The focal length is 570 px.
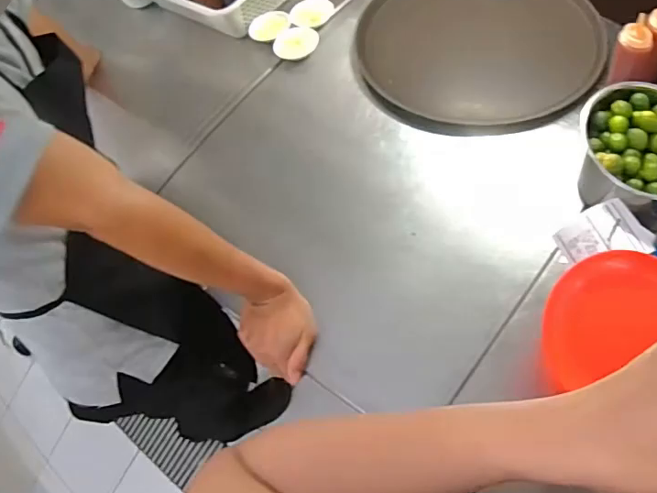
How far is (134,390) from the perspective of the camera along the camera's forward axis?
0.784 m

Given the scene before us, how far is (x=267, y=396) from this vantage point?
1434mm

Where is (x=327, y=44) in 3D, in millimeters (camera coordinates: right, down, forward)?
(-15, -337, 906)

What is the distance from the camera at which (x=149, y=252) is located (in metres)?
0.577

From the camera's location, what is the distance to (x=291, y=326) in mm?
683

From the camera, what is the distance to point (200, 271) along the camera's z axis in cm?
61.2

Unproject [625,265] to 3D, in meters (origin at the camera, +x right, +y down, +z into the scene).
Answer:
(0.253, 0.011, 0.438)

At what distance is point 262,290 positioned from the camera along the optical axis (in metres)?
0.671

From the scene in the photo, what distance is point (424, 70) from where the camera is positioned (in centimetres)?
83.7

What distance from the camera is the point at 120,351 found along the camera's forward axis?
73.6 centimetres

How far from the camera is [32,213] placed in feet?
1.588
